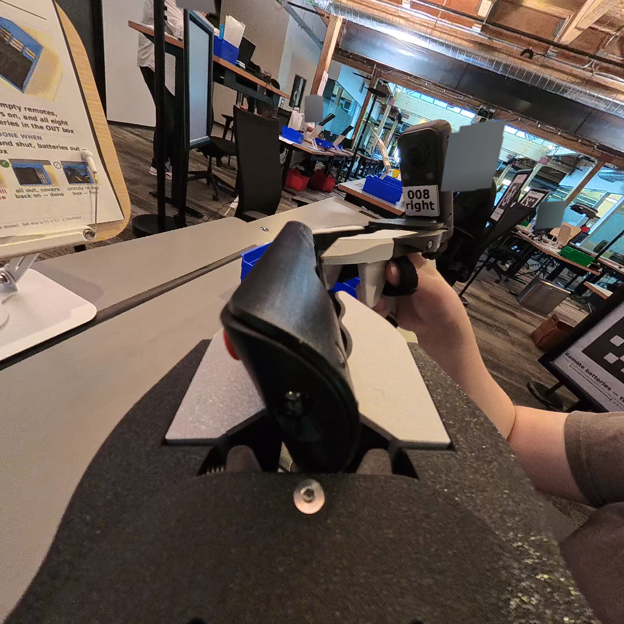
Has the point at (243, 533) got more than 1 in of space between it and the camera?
yes
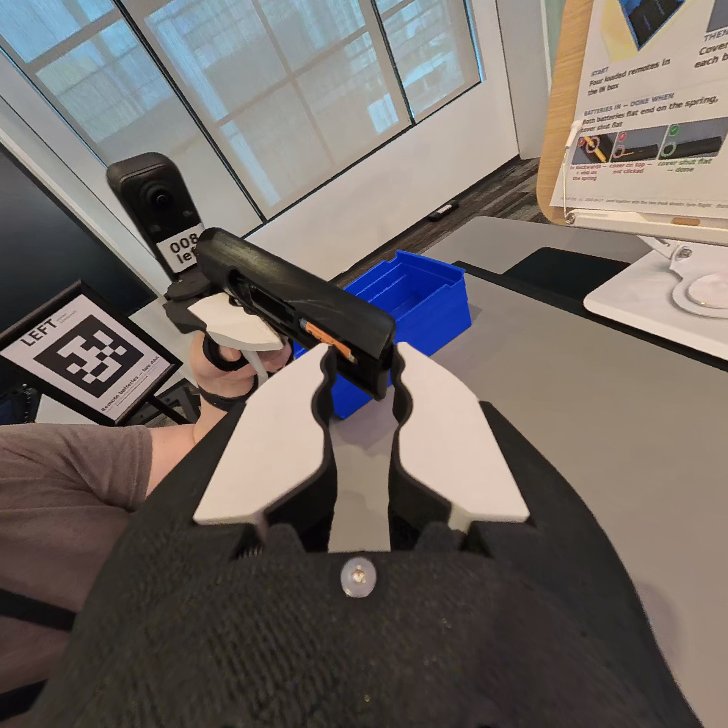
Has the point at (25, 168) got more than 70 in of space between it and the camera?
no
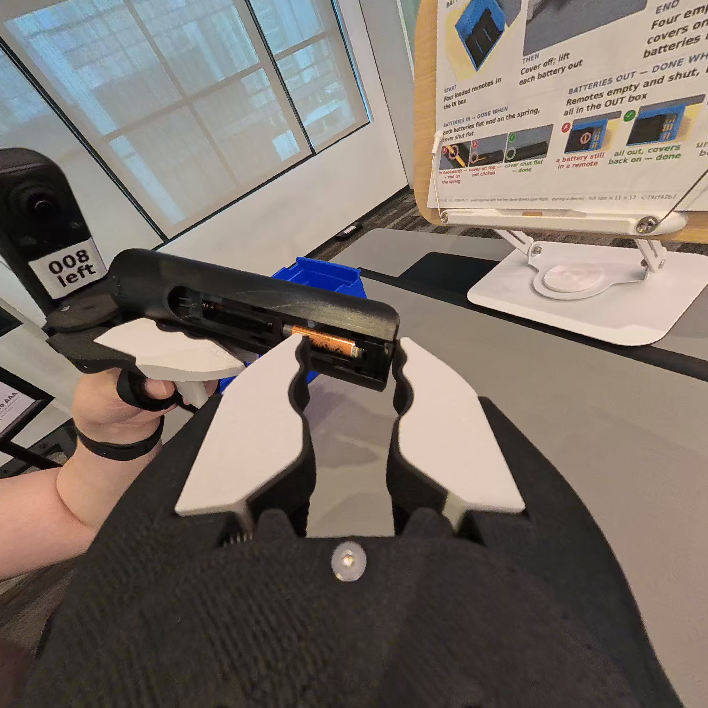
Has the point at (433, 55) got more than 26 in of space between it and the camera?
no
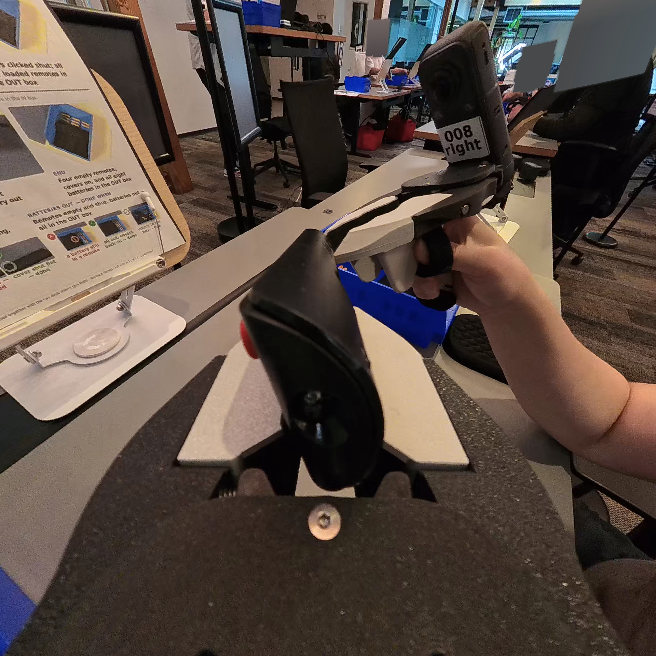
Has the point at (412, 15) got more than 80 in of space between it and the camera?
yes
